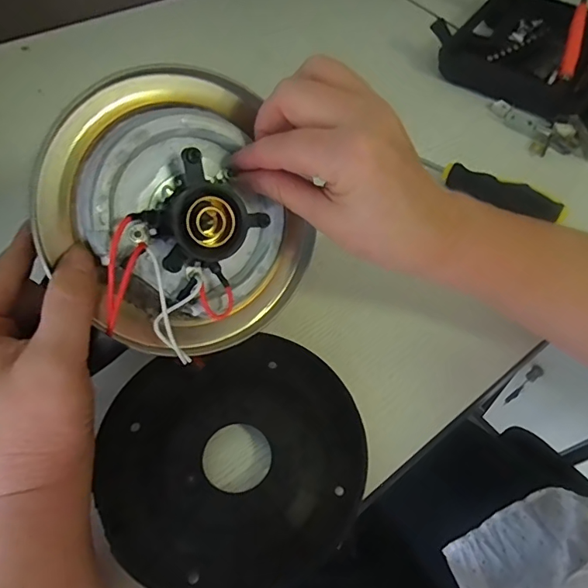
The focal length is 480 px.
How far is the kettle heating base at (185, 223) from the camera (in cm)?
24.8
